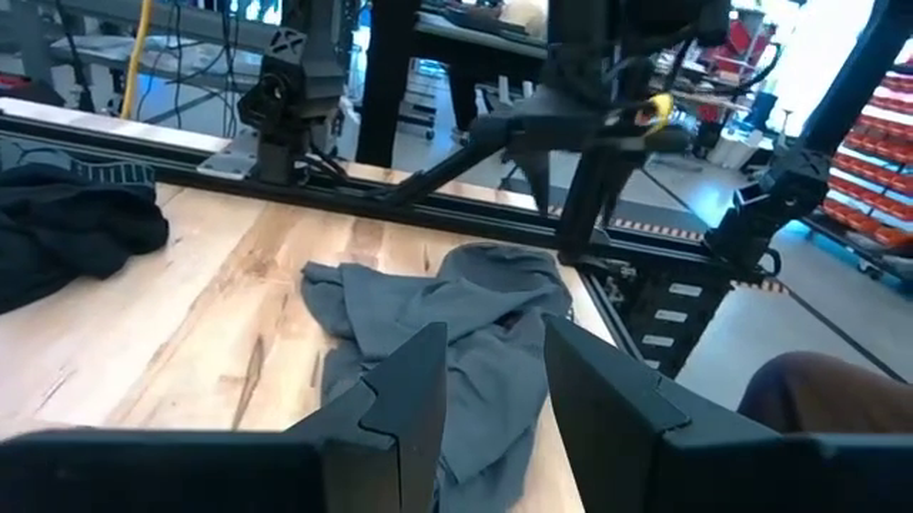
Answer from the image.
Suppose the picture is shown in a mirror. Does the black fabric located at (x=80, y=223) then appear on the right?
yes
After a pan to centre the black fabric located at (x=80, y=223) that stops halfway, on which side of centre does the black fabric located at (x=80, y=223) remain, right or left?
left
